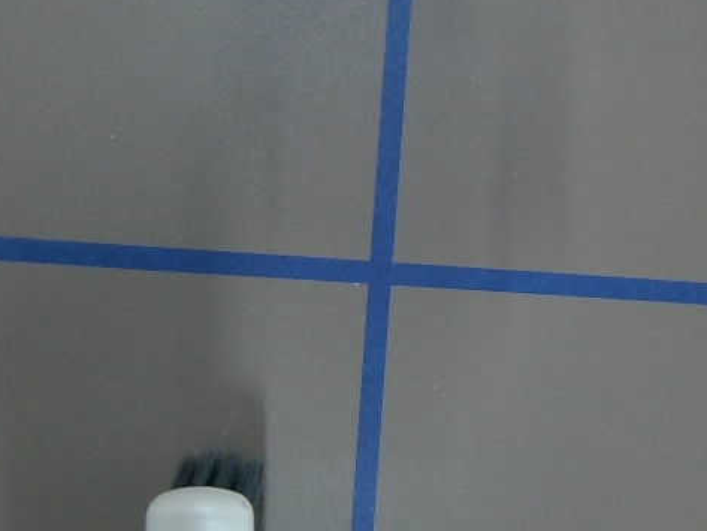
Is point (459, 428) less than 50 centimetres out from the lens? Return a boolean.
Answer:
true
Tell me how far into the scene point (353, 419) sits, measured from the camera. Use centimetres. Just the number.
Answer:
29.7
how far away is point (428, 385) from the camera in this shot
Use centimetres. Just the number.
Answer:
29.9
